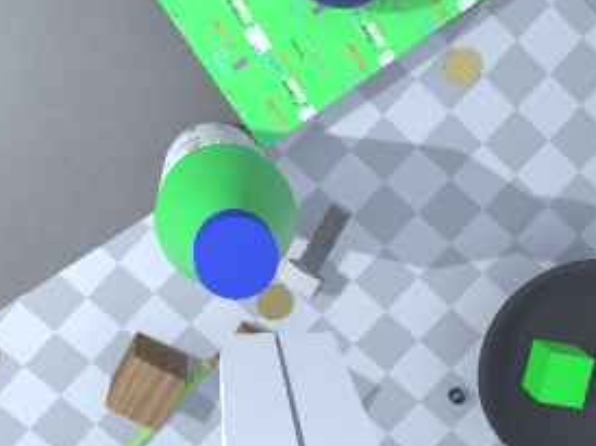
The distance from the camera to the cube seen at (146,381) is 403 millimeters.
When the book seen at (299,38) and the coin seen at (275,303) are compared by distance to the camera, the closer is the book.
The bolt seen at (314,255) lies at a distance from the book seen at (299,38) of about 138 millimeters.
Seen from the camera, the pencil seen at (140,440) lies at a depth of 445 millimeters.
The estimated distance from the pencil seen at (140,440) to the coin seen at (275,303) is 128 millimeters.
